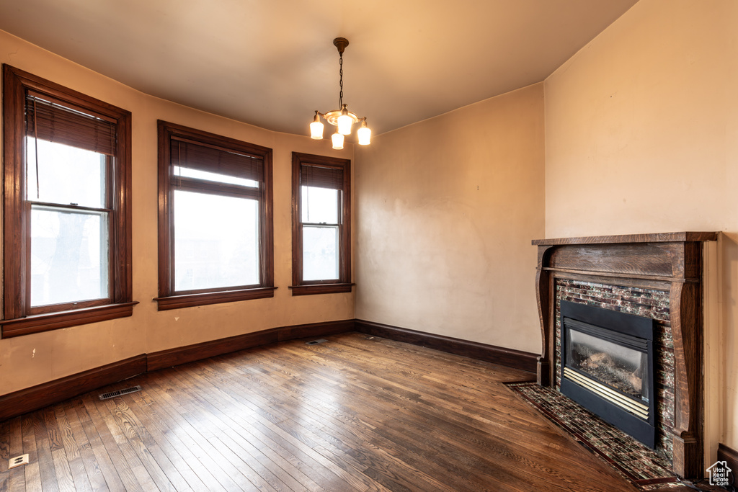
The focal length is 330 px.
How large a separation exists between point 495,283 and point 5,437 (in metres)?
4.45

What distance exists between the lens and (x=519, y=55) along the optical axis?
306 centimetres

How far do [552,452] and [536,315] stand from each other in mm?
1641

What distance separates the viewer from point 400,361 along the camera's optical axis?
13.1 ft

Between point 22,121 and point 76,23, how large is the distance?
95 centimetres

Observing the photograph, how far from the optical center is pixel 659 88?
2236mm

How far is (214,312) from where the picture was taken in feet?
13.9

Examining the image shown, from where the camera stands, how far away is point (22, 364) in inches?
108

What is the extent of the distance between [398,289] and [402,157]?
1.95 metres

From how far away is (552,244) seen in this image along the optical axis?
9.95ft

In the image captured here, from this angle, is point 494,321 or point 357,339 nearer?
point 494,321

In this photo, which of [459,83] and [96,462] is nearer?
[96,462]

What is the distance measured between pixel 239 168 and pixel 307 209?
1151 mm

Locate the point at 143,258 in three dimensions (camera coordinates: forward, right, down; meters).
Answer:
(3.67, -2.49, 0.14)

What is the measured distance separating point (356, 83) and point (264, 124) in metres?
1.74

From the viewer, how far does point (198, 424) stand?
8.30 ft

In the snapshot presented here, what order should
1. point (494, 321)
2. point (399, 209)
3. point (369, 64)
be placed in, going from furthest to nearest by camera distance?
1. point (399, 209)
2. point (494, 321)
3. point (369, 64)

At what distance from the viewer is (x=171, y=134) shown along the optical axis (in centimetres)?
392

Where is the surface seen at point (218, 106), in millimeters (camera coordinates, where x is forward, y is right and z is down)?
(4090, -1854, -1716)

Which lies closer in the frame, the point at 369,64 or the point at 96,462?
the point at 96,462

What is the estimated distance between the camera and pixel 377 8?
2457mm

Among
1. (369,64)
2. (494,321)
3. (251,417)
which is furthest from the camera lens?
(494,321)

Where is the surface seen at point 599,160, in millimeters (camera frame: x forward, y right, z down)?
(2773, 1933, -712)
